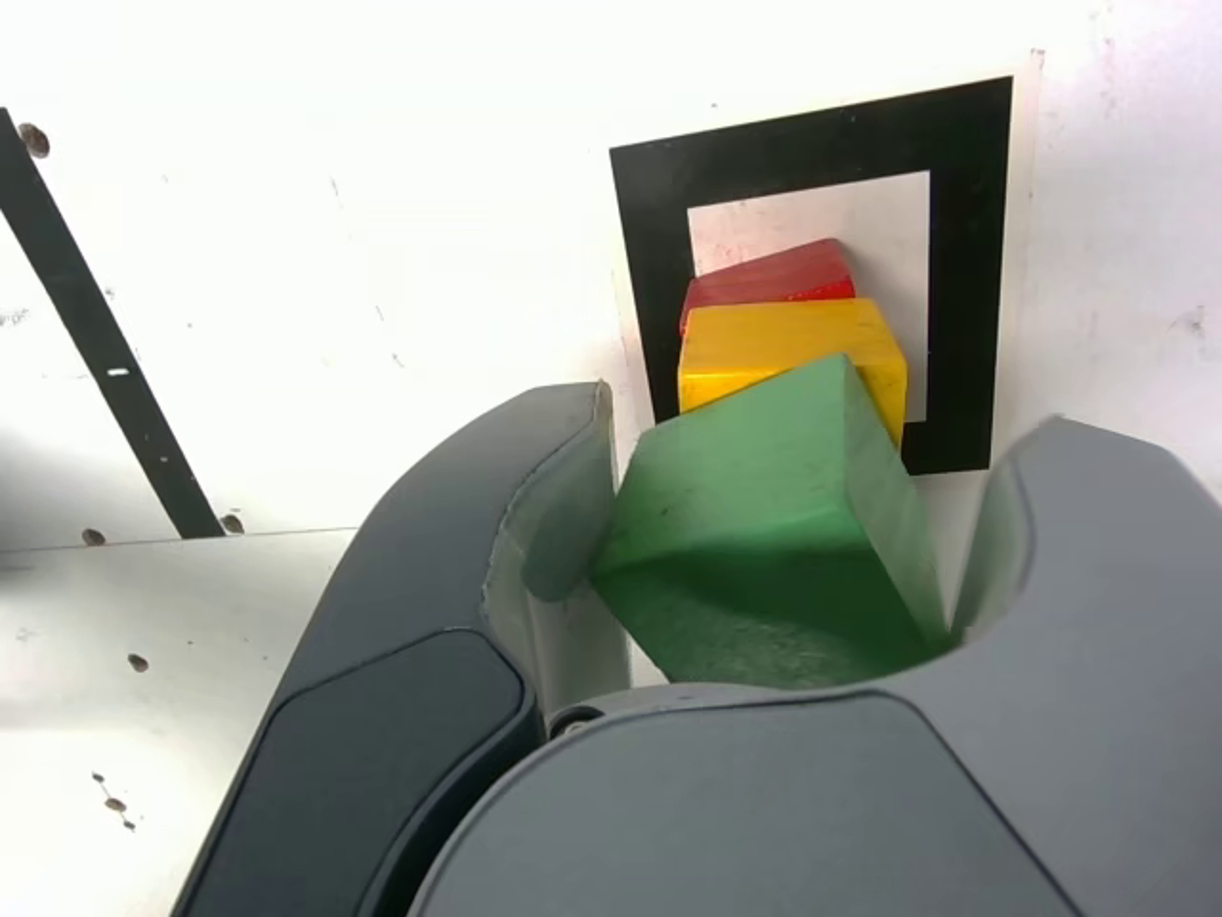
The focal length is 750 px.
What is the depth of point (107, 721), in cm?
34.9
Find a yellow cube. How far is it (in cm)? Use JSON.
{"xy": [783, 356], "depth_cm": 13.7}
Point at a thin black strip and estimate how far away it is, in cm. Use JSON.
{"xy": [96, 344], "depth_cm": 24.8}
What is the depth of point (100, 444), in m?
0.268
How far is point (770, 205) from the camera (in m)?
0.195
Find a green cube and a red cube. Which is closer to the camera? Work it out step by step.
Green cube: at (776, 537), depth ≈ 10.3 cm
Red cube: at (764, 279), depth ≈ 18.3 cm
Comparison: 10.3 < 18.3
Closer to the camera: green cube
